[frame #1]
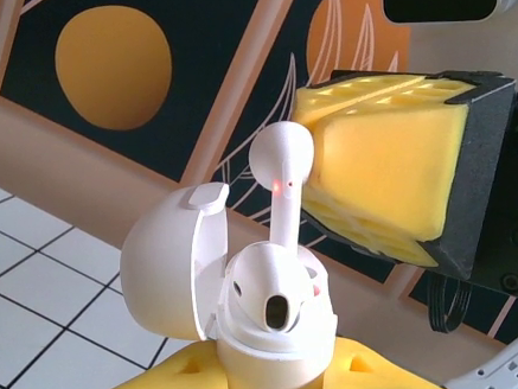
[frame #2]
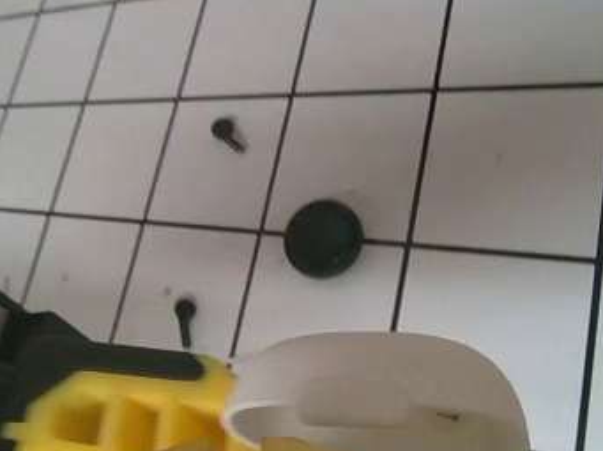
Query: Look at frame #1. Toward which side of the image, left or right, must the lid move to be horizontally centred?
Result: right
